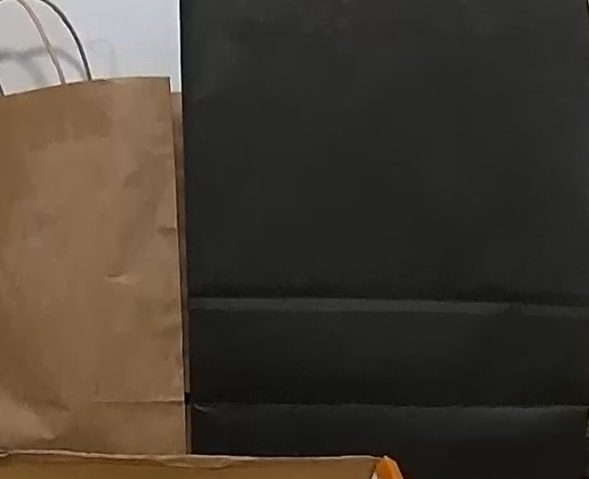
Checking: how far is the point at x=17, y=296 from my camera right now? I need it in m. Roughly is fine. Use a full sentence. Seen from the camera, the point at x=17, y=296 lies at a depth of 0.42 meters.
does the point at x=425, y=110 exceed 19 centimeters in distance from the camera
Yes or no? Yes.
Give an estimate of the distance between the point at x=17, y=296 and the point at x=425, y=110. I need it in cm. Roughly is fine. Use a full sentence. The point at x=17, y=296 and the point at x=425, y=110 sit about 29 centimeters from each other.
